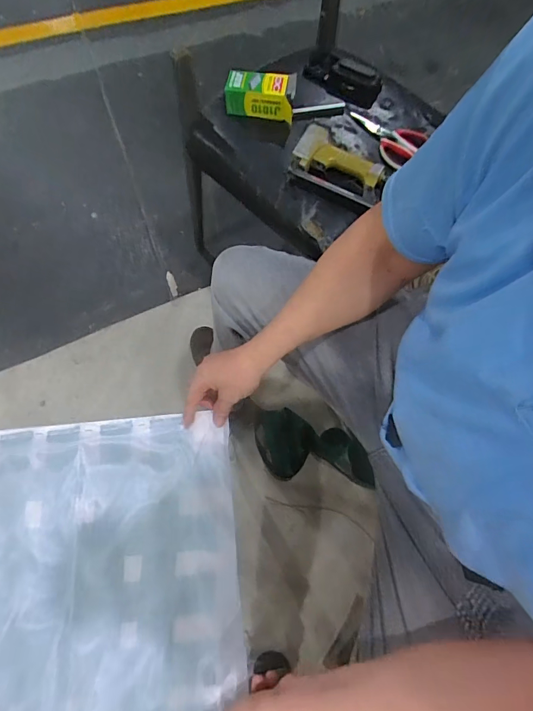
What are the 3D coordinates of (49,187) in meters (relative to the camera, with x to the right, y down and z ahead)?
(-0.715, -0.554, 1.293)

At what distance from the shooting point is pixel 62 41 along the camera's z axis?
1.66 m

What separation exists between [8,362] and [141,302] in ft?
1.33

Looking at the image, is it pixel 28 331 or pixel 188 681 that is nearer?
pixel 188 681

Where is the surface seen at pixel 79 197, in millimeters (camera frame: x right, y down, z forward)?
(-635, -535, 1332)

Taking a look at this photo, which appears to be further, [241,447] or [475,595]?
[241,447]

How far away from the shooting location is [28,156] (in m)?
1.29

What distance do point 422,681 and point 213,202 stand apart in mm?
1176

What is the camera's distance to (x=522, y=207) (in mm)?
242

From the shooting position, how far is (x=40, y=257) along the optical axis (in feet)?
3.98

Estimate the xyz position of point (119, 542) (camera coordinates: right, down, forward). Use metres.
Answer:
(-0.203, 0.258, 0.562)

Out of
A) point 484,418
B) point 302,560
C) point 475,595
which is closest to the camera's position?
point 484,418

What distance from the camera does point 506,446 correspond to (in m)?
0.28

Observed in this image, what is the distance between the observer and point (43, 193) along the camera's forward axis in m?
1.28

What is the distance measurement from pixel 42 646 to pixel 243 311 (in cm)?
51.1

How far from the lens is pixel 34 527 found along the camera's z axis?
0.58m

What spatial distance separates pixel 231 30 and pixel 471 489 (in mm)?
2077

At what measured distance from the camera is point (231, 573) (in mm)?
546

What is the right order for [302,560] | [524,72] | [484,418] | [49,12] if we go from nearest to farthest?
[524,72], [484,418], [302,560], [49,12]

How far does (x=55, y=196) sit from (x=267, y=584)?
1312 mm

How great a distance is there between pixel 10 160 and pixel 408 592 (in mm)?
1584

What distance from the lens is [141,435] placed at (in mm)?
618
